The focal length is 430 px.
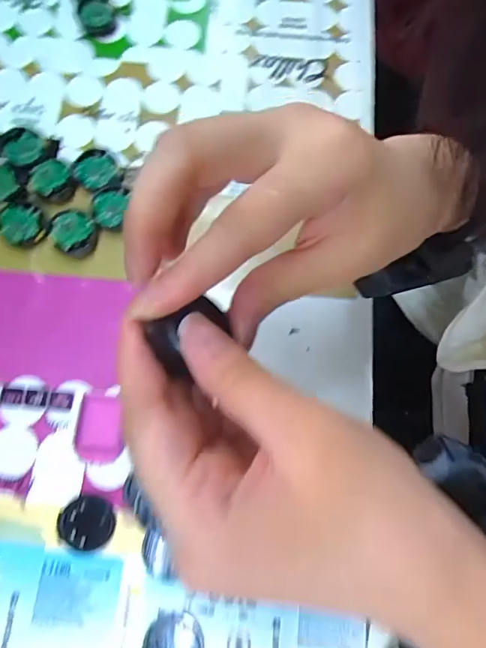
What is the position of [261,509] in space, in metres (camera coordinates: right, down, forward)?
(0.004, 0.045, 0.105)

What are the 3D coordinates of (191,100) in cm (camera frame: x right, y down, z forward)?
(-3.8, -16.4, 31.7)

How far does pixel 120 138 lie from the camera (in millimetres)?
306

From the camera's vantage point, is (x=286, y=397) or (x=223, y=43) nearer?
(x=286, y=397)

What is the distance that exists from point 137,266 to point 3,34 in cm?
32.4

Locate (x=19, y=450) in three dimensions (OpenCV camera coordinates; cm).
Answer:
(-12.7, 7.2, 24.5)

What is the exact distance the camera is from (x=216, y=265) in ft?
0.418

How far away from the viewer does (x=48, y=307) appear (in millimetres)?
267

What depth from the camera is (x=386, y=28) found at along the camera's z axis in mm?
469

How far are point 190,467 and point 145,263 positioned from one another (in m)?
0.060

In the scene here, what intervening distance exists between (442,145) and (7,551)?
0.922ft

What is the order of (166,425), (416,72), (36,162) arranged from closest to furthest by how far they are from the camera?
(166,425), (36,162), (416,72)

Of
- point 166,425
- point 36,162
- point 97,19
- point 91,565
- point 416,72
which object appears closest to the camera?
point 166,425

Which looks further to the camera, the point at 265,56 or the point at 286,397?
the point at 265,56

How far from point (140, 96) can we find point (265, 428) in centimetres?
28.8

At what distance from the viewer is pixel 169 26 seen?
0.331 m

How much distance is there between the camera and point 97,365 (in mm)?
259

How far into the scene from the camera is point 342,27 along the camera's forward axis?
337 mm

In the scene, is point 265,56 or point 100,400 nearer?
point 100,400

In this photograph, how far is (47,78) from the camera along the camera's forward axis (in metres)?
0.319

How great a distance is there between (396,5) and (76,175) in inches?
15.23

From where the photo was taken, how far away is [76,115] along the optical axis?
1.015ft

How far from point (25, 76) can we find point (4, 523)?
0.307 m
